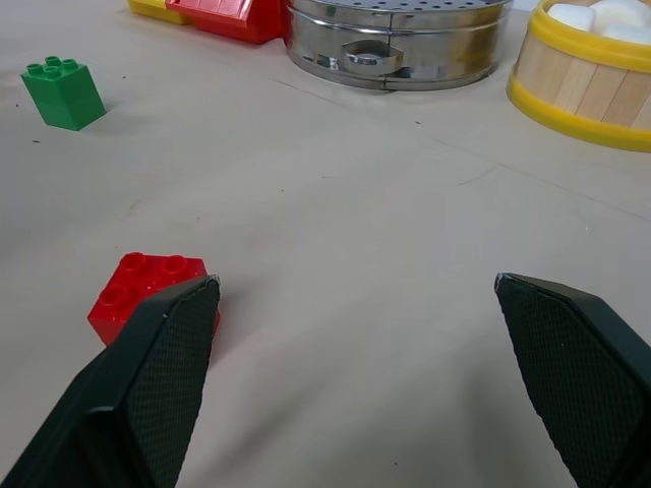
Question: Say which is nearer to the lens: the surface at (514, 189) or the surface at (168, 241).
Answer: the surface at (168, 241)

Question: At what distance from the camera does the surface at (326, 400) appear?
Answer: 14.0 cm

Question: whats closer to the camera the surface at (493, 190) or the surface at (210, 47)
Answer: the surface at (493, 190)

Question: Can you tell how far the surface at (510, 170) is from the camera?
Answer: 25.7 cm

